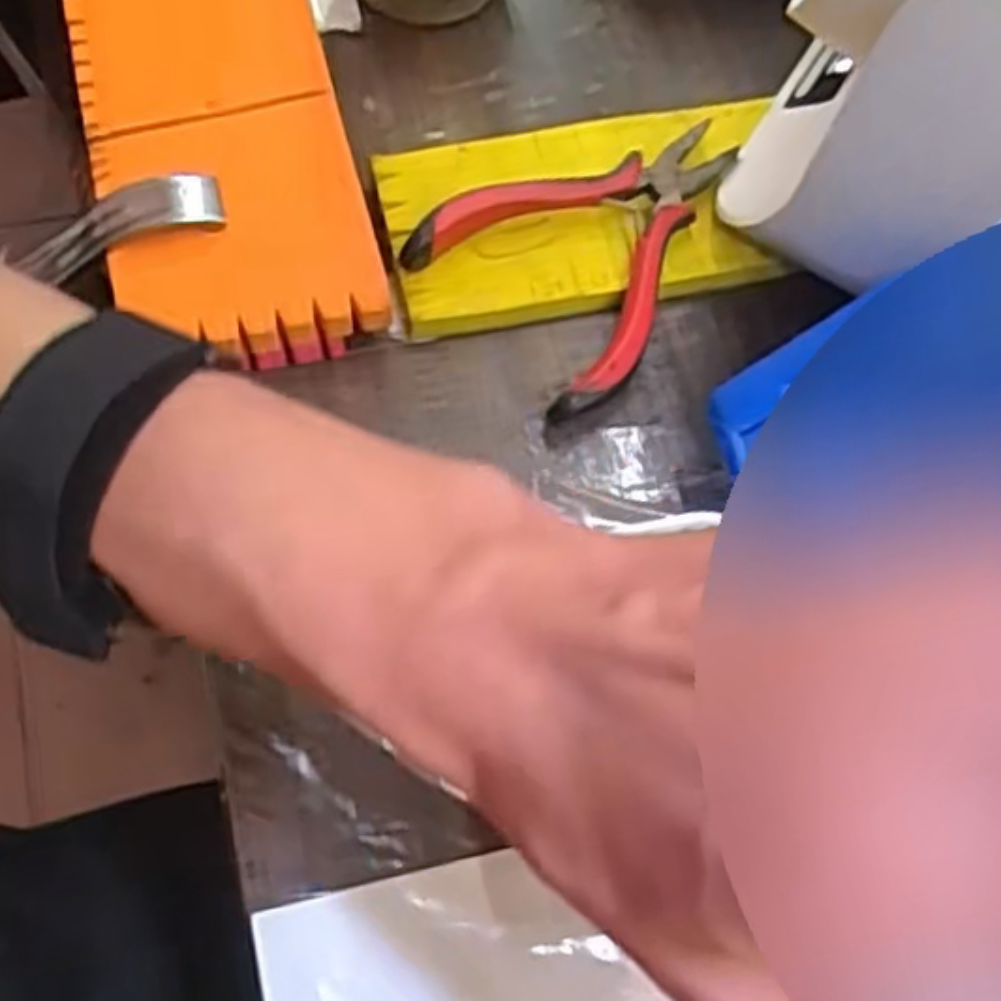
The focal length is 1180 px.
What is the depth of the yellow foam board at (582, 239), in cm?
39.3
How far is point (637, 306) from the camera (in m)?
0.367
